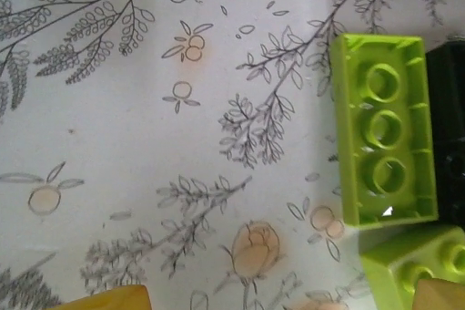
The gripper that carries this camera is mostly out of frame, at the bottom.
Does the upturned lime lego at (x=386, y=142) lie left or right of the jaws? right
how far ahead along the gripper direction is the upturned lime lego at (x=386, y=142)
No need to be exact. About 4 cm along the axis.
